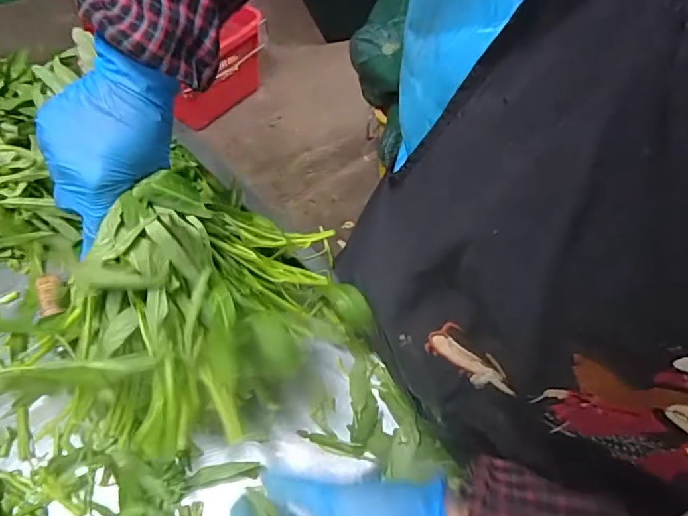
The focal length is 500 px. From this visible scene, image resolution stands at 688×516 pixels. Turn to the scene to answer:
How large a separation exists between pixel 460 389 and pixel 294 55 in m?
2.069

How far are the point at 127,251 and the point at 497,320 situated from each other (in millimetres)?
239

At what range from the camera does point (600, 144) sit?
171 millimetres

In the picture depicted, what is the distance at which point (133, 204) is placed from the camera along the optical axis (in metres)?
0.342

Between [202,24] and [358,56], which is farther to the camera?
[358,56]

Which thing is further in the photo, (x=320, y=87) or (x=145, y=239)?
(x=320, y=87)

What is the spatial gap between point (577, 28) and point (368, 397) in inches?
14.70

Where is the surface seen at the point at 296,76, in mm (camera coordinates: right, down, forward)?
(-198, -744, 2058)

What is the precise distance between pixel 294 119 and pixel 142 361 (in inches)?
64.66

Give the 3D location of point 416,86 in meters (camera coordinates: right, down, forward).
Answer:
(0.040, -0.096, 0.283)

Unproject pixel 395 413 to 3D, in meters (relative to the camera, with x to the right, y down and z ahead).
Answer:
(0.047, 0.142, 0.462)

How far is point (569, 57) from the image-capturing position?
177mm

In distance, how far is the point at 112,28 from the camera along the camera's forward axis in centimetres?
29.5

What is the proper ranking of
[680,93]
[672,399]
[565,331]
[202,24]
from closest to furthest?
[680,93], [672,399], [565,331], [202,24]

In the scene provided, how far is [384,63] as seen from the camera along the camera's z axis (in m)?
1.317

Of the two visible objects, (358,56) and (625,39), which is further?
(358,56)

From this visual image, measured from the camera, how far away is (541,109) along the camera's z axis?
0.189m

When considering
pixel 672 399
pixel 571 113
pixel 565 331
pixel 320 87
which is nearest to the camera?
pixel 571 113

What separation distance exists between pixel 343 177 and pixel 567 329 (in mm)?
1550

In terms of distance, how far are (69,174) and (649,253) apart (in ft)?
1.091

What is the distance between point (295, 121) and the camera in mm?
1871

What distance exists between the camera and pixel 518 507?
0.934 feet

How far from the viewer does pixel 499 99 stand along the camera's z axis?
20.5 cm
